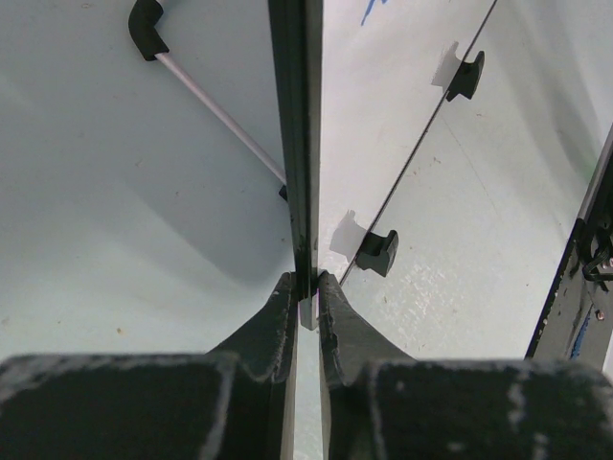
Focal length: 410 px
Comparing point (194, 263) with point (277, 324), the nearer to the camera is point (277, 324).
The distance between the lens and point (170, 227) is 182 mm.
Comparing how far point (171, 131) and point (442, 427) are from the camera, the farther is point (171, 131).
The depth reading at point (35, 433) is 31 mm.
